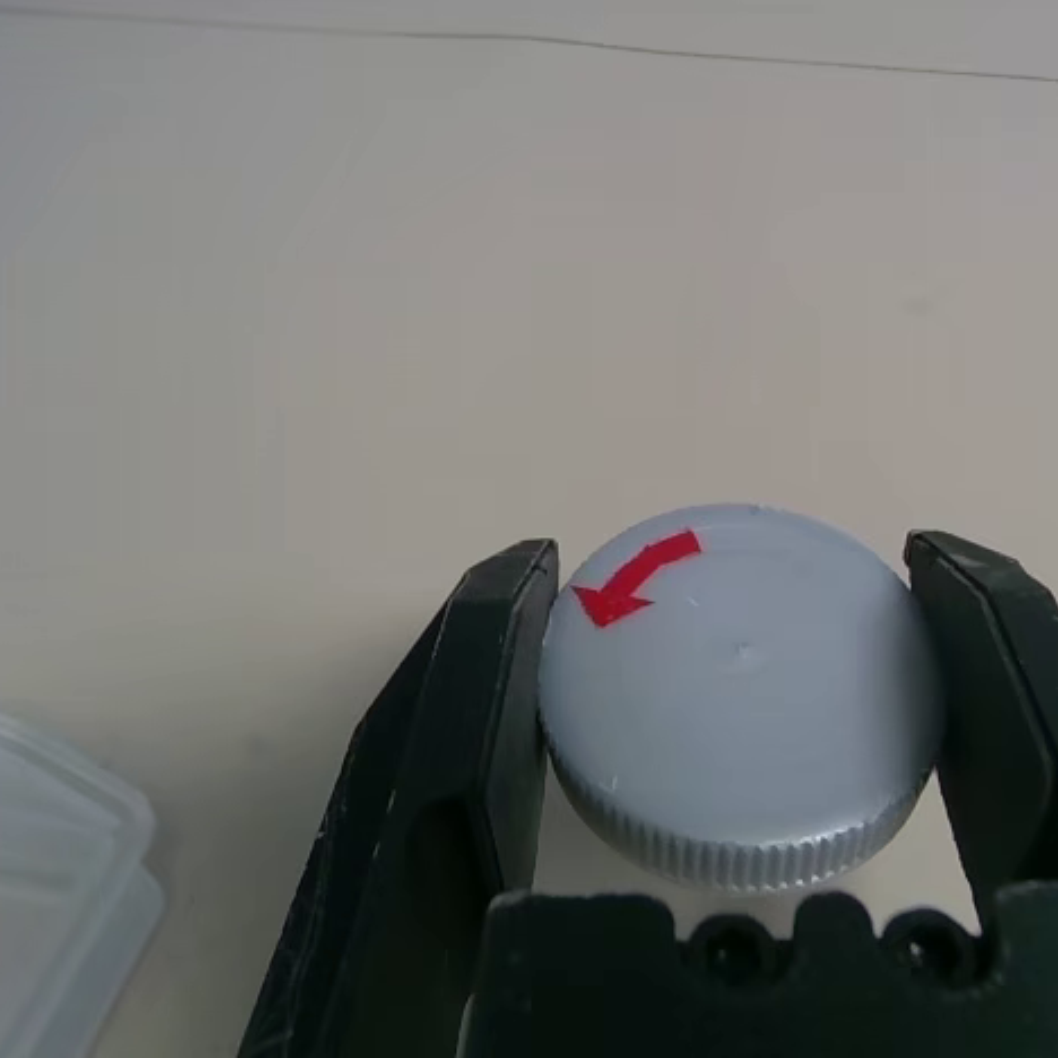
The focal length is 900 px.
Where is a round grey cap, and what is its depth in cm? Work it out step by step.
Pixel: (740, 686)
Endpoints: (541, 697), (941, 697)
Span in the image = 941 - 541 = 400 px
Actual span ≈ 4.8 cm
Distance from the camera = focal length × actual span / span in the image = 900 × 4.8 / 400 = 10.8 cm
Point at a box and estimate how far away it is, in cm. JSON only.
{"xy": [32, 878], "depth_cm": 14.6}
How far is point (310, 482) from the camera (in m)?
0.204
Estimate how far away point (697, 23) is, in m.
0.377
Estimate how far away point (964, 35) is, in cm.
35.9
